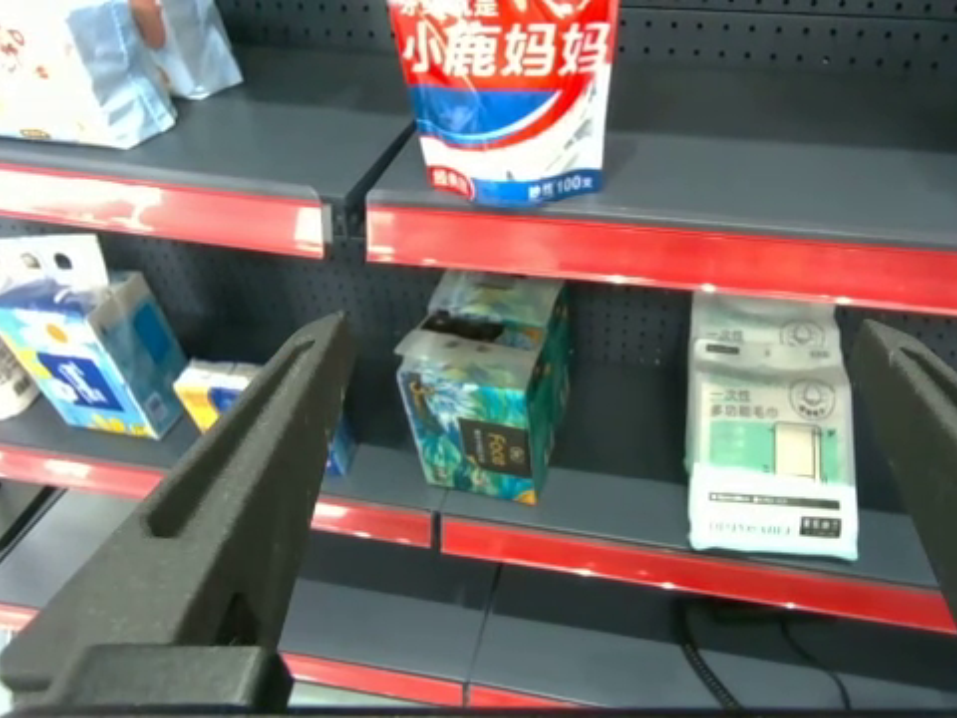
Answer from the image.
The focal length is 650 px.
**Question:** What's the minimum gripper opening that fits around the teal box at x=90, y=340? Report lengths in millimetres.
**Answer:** 171

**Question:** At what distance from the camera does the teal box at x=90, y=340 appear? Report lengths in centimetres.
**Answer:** 68.5

